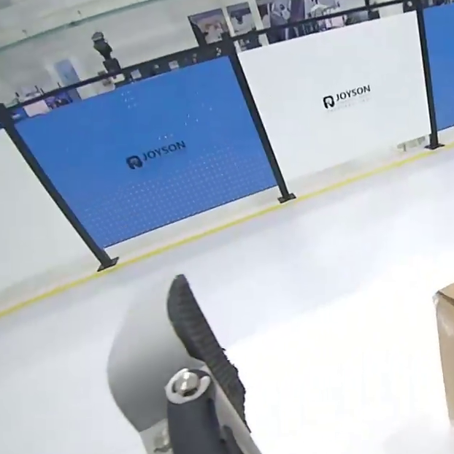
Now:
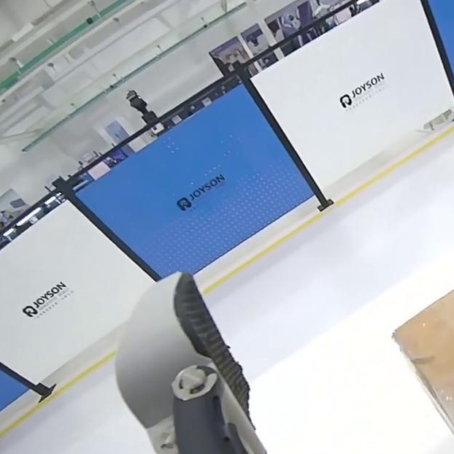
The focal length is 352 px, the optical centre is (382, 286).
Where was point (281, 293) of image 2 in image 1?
[226, 278]
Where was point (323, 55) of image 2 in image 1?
[314, 53]
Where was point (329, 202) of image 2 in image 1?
[291, 196]
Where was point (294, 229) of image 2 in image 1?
[250, 214]
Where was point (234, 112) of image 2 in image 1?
[209, 83]
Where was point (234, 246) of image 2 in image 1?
[180, 219]
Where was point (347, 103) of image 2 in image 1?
[329, 104]
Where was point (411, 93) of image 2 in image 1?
[392, 111]
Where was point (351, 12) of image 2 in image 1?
[345, 21]
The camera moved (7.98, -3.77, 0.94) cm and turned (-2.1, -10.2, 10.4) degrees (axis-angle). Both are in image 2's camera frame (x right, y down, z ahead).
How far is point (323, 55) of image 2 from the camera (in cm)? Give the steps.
In image 1: (314, 53)
Lens distortion: too large to triangulate
Depth ~ 251.1 cm
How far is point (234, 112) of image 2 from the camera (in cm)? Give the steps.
In image 1: (209, 83)
Lens distortion: too large to triangulate
Depth ~ 245.2 cm
